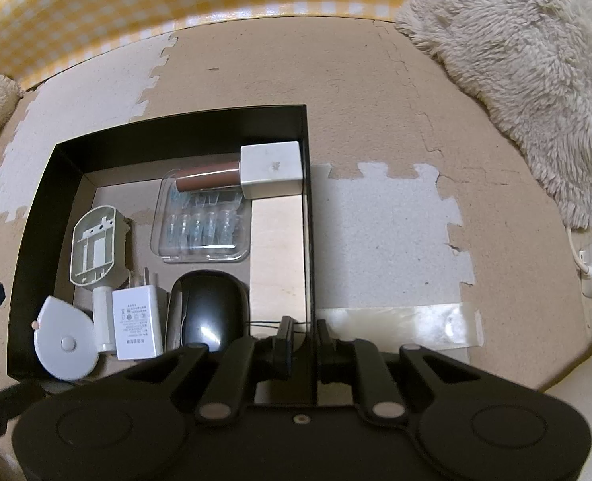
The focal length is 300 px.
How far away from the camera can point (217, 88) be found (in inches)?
10.72

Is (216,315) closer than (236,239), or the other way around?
(216,315)

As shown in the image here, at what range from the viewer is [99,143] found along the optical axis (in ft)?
0.58

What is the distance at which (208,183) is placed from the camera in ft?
0.62

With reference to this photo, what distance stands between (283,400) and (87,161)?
0.750 ft

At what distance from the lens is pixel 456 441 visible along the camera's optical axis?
40 millimetres

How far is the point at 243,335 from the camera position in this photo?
6.29 inches

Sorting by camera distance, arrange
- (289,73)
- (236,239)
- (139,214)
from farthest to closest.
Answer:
1. (289,73)
2. (139,214)
3. (236,239)

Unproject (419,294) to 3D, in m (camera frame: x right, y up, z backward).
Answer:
(0.085, -0.037, -0.190)

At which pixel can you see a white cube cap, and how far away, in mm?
[258,172], 184 mm

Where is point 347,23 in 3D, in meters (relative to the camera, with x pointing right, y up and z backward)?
(0.067, 0.299, -0.324)

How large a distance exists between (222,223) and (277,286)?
5.8 centimetres

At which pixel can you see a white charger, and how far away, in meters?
[139,321], 0.162 meters

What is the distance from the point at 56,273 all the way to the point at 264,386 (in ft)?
0.59

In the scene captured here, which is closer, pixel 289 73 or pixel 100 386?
pixel 100 386

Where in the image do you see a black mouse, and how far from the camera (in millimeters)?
(210, 311), 159 millimeters

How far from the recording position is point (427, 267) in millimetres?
197

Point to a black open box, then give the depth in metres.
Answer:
[51,205], 0.168 metres

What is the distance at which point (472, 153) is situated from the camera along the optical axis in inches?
9.26

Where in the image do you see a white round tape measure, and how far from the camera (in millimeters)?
(65, 341), 147 millimeters

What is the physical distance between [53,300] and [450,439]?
0.22 metres

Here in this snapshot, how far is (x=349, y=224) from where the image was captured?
0.21m
